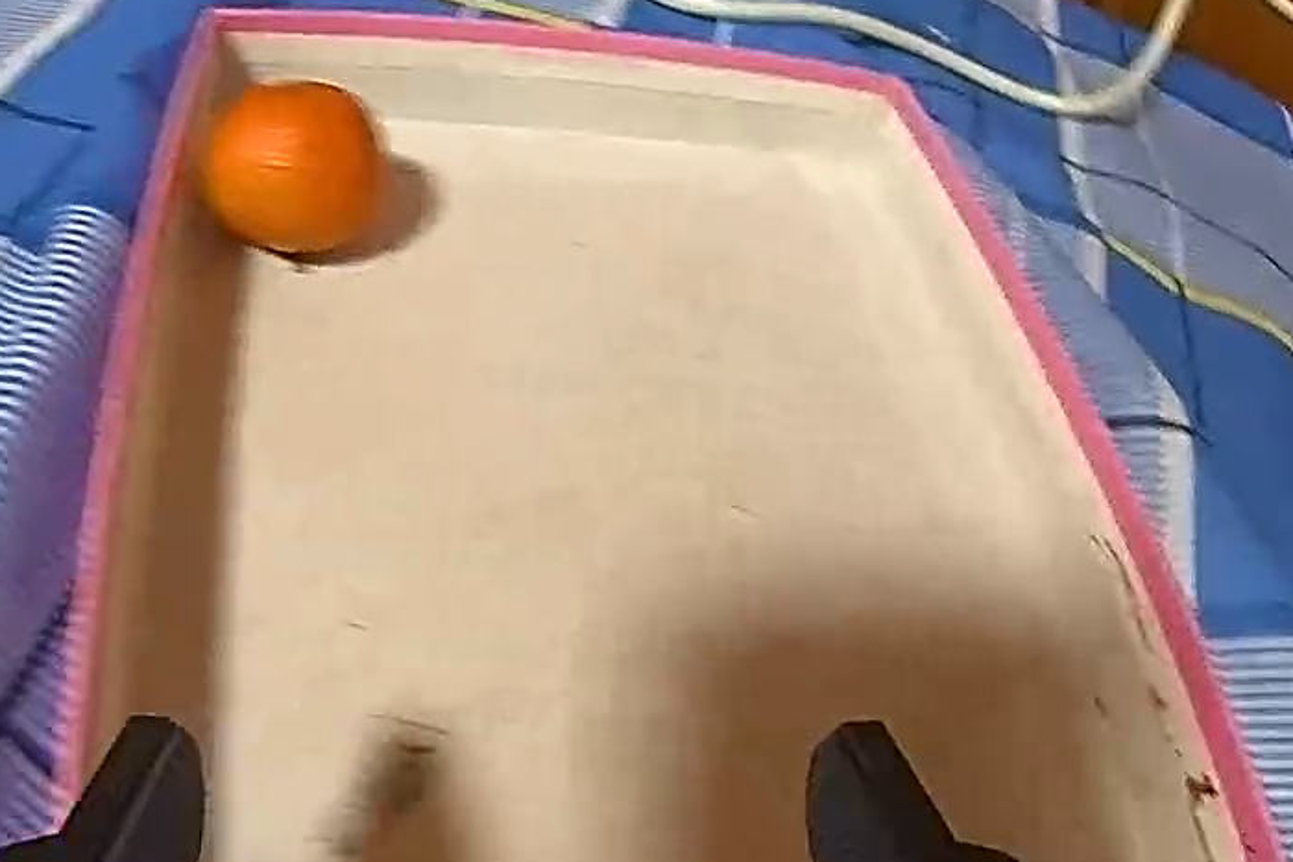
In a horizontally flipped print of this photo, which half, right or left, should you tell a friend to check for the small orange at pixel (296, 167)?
right
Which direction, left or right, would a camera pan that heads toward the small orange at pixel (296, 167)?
left
